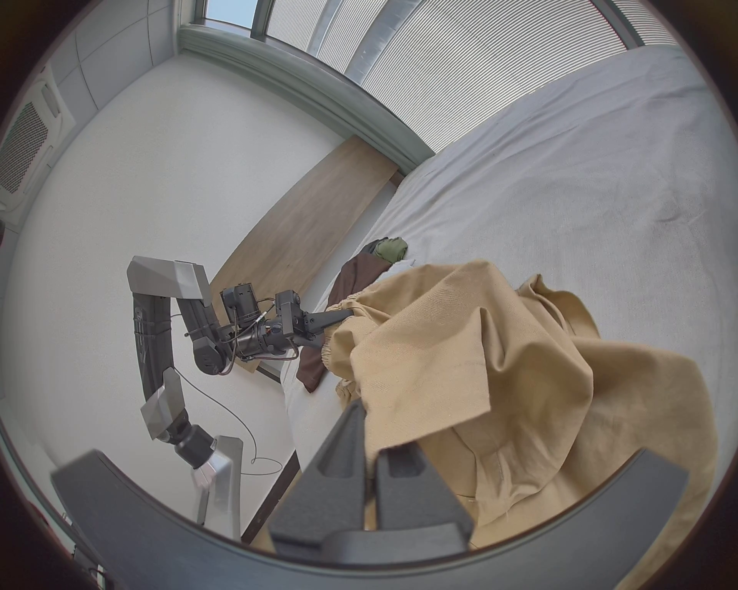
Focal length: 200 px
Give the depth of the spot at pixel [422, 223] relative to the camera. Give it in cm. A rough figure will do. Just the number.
52
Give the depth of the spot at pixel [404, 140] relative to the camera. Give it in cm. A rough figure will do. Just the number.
101
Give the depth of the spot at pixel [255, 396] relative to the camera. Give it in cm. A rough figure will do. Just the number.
85
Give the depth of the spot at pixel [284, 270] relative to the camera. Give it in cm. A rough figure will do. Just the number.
90
